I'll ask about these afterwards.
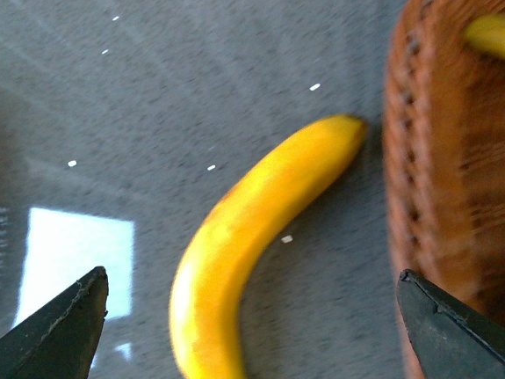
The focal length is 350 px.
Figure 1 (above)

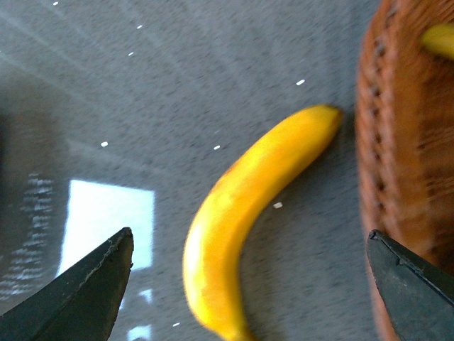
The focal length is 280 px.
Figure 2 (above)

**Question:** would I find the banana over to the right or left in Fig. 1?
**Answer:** right

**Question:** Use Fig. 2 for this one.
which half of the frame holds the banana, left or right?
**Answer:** right

